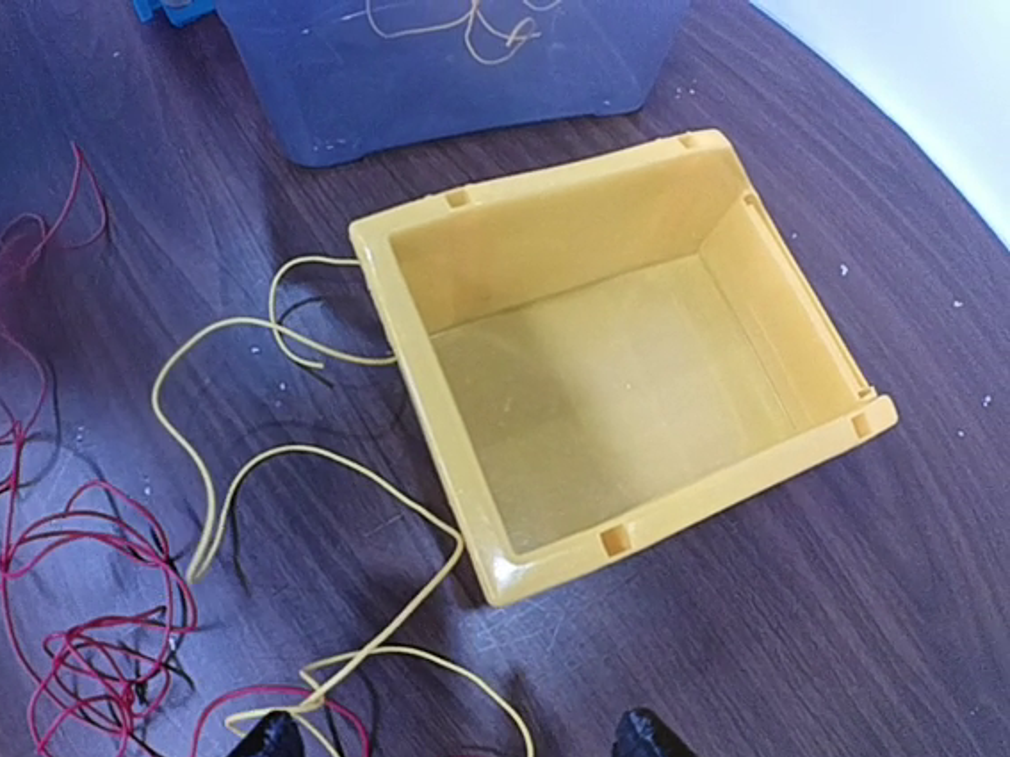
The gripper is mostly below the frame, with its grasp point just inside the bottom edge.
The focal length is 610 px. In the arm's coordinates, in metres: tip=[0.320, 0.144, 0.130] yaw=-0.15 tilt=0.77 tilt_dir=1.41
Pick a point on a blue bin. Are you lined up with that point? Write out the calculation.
Blue bin: at (355, 79)
Spot straight below the gripper: (454, 690)
Gap right in the image ~ -0.038 m
Gap up in the image ~ 0.234 m
Image right, in the arm's axes = (cos(yaw), sin(yaw)) = (cos(-0.15), sin(-0.15)) = (0.989, -0.149)
Image up, in the arm's axes = (-sin(yaw), cos(yaw)) = (0.149, 0.989)
Move = gap right * image right + gap up * image up = -0.038 * (0.989, -0.149) + 0.234 * (0.149, 0.989) = (-0.003, 0.237) m
New position = tip + move = (0.320, 0.144) + (-0.003, 0.237) = (0.317, 0.381) m
Distance to move = sqrt((-0.003)**2 + 0.237**2) = 0.237 m
Lined up (within 0.02 m)? 0.237 >= 0.02, so no
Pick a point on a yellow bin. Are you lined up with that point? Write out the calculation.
Yellow bin: at (624, 357)
Spot straight below the gripper: (454, 690)
Gap right in the image ~ 0.073 m
Gap up in the image ~ 0.128 m
Image right, in the arm's axes = (cos(yaw), sin(yaw)) = (cos(-0.15), sin(-0.15)) = (0.989, -0.149)
Image up, in the arm's axes = (-sin(yaw), cos(yaw)) = (0.149, 0.989)
Move = gap right * image right + gap up * image up = 0.073 * (0.989, -0.149) + 0.128 * (0.149, 0.989) = (0.091, 0.116) m
New position = tip + move = (0.320, 0.144) + (0.091, 0.116) = (0.411, 0.260) m
Distance to move = sqrt(0.091**2 + 0.116**2) = 0.147 m
Lined up (within 0.02 m)? 0.147 >= 0.02, so no
